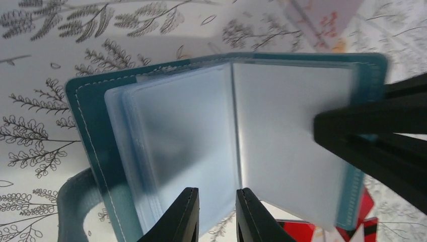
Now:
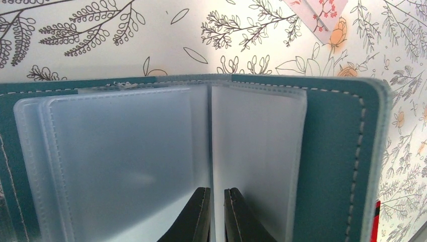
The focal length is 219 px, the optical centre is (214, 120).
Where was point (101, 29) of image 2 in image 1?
[154, 21]
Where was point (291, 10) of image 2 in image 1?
[296, 27]
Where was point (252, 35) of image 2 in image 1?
[262, 41]
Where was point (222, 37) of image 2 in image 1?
[238, 39]
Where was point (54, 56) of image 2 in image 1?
[120, 34]
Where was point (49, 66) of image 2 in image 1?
[116, 41]
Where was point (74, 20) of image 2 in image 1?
[137, 13]
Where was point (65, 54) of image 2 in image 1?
[127, 35]
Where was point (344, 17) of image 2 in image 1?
[343, 39]
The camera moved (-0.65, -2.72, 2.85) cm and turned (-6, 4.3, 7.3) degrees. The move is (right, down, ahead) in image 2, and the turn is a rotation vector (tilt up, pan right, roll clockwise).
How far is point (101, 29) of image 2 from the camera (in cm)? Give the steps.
Match in image 1: (154, 21)
Lens distortion: small
Corrected for the turn = (154, 21) rotated by (6, -4.3, -7.3) degrees = (117, -1)
Disparity in y = -1 - 29 = -30 px
Pixels from centre = -1 - 120 = -121 px
Depth = (focal length · move down - pixels from centre · move ahead) / disparity = (219 · (-2.72) - (-121) · 2.85) / (-30) = (-595.68 - (-344.85)) / (-30) = -250.83 / (-30) = 8.4 cm
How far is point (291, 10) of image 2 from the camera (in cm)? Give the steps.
Match in image 1: (296, 27)
Lens distortion: small
Corrected for the turn = (296, 27) rotated by (6, -4.3, -7.3) degrees = (267, -8)
Disparity in x = 267 - 291 = -24 px
Pixels from centre = 267 - 214 = 53 px
Depth = (focal length · move right - pixels from centre · move ahead) / disparity = (219 · (-0.65) - 53 · 2.85) / (-24) = (-142.35 - 151.05) / (-24) = -293.4 / (-24) = 12.2 cm
